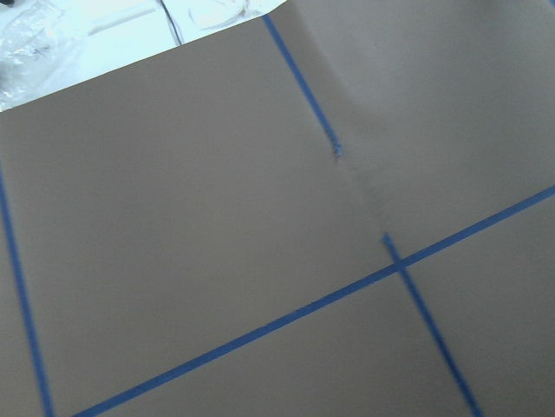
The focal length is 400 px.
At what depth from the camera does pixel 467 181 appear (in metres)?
0.493

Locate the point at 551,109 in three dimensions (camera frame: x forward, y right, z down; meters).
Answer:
(0.525, 0.359, -0.133)

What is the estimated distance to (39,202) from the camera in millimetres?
485

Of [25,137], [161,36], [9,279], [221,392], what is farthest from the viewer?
[161,36]

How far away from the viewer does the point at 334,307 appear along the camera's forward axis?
1.464ft

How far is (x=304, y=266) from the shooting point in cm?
46.1

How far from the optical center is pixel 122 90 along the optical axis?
534mm

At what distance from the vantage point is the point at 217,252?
466mm

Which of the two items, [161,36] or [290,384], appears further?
[161,36]

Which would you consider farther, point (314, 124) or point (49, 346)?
point (314, 124)

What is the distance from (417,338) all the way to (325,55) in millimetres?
379

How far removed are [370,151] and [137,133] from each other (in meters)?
0.297

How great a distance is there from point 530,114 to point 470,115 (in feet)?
0.259

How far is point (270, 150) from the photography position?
19.96 inches

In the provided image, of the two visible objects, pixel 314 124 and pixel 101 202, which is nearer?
pixel 101 202

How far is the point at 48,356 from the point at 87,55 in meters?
0.454

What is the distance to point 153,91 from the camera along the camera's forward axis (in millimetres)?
534

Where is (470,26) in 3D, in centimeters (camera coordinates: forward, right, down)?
(56.7, 27.2, -26.0)

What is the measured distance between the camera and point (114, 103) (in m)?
0.528

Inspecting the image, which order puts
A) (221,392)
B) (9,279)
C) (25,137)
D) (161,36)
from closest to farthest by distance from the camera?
1. (221,392)
2. (9,279)
3. (25,137)
4. (161,36)

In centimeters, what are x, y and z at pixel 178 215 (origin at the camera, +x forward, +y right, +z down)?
(48.0, -11.9, 0.6)

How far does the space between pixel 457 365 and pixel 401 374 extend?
61 millimetres

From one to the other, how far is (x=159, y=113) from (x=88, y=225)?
0.167 meters
